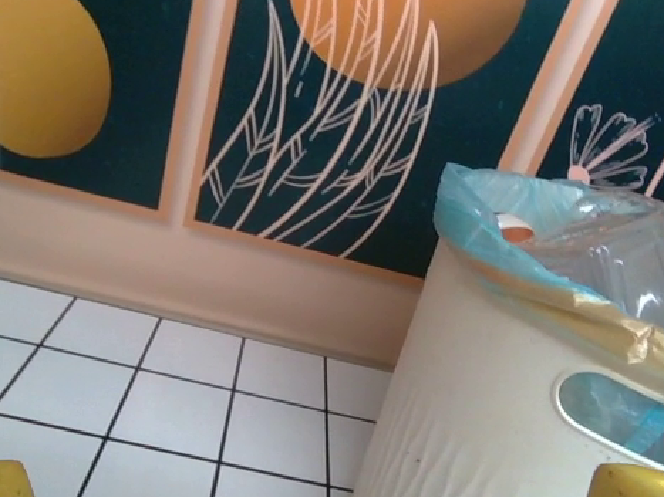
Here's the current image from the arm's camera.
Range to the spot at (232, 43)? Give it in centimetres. 56.8 cm.
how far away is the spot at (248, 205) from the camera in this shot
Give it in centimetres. 63.7 cm.
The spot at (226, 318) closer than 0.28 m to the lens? No.
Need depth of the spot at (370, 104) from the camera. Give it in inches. 23.5 in.
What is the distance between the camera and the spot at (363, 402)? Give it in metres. 0.614 m.
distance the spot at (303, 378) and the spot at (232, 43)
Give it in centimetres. 35.9 cm.
